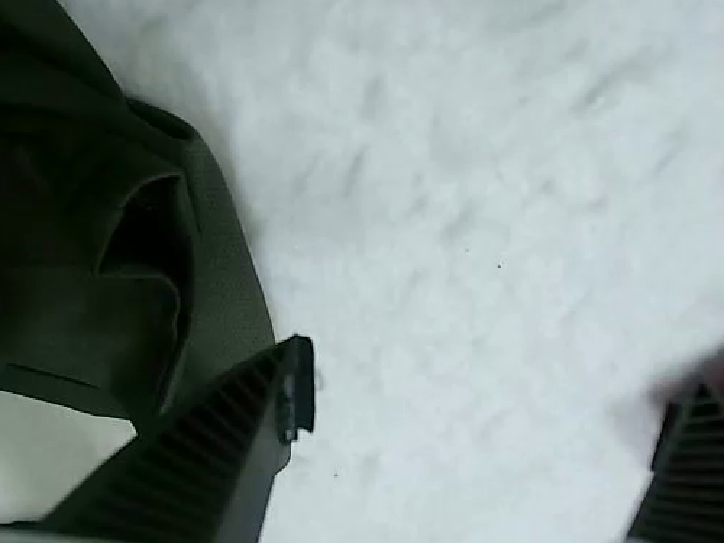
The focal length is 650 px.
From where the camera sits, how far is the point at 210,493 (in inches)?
3.56

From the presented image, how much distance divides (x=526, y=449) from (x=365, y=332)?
0.236 ft

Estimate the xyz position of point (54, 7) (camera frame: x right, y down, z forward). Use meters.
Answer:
(-0.074, -0.063, 0.155)

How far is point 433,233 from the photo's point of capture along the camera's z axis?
0.186m

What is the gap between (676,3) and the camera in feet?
0.505

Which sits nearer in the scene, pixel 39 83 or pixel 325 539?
pixel 39 83

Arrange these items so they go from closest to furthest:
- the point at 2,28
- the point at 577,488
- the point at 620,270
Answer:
1. the point at 2,28
2. the point at 620,270
3. the point at 577,488

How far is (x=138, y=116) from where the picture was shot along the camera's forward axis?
6.54 inches

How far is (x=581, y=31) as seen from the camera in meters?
0.158

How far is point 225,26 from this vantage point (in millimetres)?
161

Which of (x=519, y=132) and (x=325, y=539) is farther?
(x=325, y=539)

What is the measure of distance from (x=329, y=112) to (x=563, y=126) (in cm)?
6.1

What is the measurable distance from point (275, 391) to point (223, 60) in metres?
0.091

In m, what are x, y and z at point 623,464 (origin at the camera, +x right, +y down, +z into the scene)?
(0.089, 0.066, 0.226)

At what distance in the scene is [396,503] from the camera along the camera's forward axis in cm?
24.1

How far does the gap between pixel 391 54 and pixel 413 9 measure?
0.011 m

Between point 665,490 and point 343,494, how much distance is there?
16.3 centimetres

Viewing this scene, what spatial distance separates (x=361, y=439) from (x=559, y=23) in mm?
144

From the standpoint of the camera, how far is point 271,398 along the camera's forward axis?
11.6 cm

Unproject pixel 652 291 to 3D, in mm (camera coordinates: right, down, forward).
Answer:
(84, 6, 192)

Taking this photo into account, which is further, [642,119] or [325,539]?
[325,539]

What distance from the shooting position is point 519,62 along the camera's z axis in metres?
0.162

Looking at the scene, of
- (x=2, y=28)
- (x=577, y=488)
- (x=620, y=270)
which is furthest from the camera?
(x=577, y=488)
